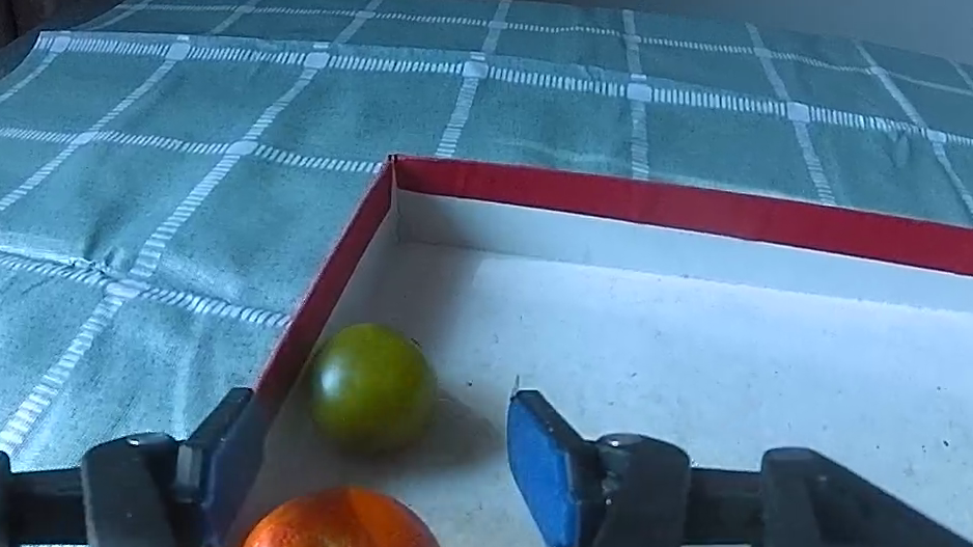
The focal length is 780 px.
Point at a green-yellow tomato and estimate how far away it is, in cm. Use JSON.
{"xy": [367, 380], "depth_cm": 19.1}
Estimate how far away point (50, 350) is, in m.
0.241
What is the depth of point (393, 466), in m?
0.201
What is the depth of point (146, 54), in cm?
45.8
